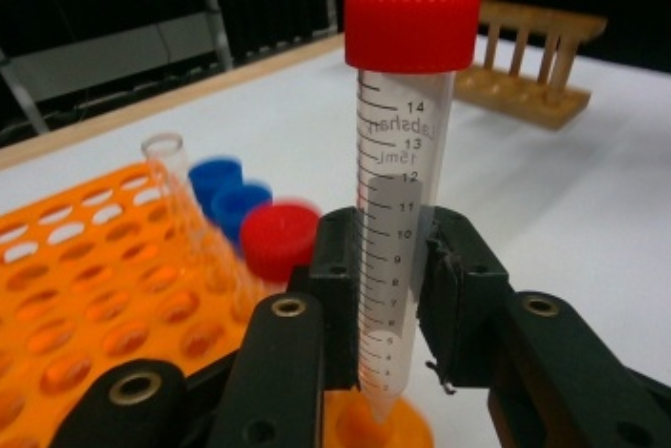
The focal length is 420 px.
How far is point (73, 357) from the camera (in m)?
0.159
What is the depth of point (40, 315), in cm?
17.7
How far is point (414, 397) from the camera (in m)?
0.192
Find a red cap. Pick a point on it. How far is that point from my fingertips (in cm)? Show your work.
Where the fingertips would meet: at (386, 257), depth ~ 11.4 cm
Red cap: at (408, 35), depth ~ 6.1 cm
Forward = object depth - fingertip depth = 6.1 - 11.4 = -5.3 cm
Right of the fingertips ~ -0.1 cm
Down from the fingertips ~ -3.6 cm
Total distance = sqrt(forward**2 + right**2 + down**2) = sqrt((-5.3)**2 + (-0.1)**2 + (-3.6)**2) = 6.4 cm
